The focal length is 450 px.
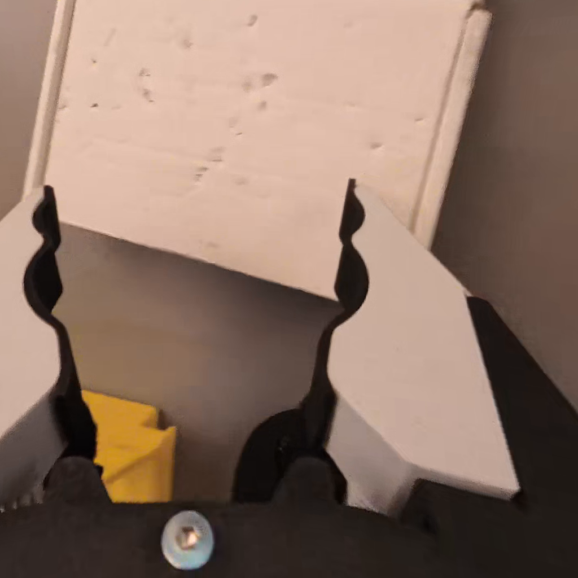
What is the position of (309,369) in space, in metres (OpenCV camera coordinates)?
(0.007, 0.037, 0.233)

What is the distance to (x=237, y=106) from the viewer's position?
15.9 centimetres

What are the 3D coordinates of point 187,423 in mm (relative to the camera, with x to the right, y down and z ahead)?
(-56, 70, 246)

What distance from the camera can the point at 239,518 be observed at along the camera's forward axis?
0.056 meters

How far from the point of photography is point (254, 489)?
23.1 centimetres

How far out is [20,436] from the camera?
0.063 metres

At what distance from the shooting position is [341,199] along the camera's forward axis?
16.2 centimetres

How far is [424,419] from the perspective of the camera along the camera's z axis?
0.245ft

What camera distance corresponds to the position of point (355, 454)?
0.246 ft

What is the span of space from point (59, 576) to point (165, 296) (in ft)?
0.627

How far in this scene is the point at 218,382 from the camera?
24.0 cm

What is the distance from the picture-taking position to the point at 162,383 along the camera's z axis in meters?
0.243

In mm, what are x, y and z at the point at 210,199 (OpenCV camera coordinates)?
(-31, -34, 167)
